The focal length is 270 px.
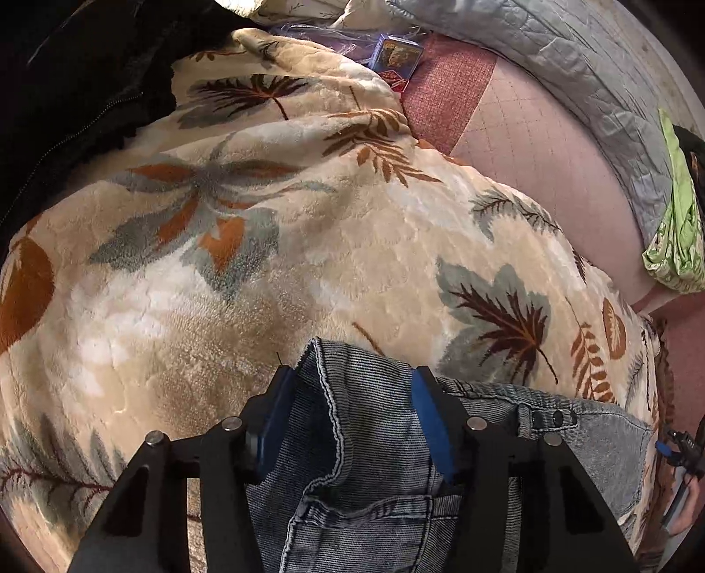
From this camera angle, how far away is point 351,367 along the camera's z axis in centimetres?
12.0

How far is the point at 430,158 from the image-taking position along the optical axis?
0.907 feet

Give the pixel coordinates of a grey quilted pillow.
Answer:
[573, 57]

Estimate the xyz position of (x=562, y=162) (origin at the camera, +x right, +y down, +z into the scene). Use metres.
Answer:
(0.317, -0.211, 0.271)

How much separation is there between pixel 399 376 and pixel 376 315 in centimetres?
4.3

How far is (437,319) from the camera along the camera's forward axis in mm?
173

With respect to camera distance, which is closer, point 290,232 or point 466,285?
point 290,232

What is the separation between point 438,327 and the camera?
171mm

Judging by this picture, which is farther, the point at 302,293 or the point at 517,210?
the point at 517,210

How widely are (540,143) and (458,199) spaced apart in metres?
0.201

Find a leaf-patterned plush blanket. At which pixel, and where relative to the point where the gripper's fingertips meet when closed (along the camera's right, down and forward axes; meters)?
(308, 264), offset (-0.024, -0.057, 0.020)

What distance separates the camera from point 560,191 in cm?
30.1

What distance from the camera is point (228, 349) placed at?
108 millimetres

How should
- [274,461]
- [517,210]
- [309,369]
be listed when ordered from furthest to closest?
[517,210]
[309,369]
[274,461]

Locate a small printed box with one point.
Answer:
(397,57)

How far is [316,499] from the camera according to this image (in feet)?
0.285

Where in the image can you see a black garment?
(66,88)

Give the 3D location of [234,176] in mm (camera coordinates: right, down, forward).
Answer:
(-78, -85, 154)

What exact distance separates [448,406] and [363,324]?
7.7 cm

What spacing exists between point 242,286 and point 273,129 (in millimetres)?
134

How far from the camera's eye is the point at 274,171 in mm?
170
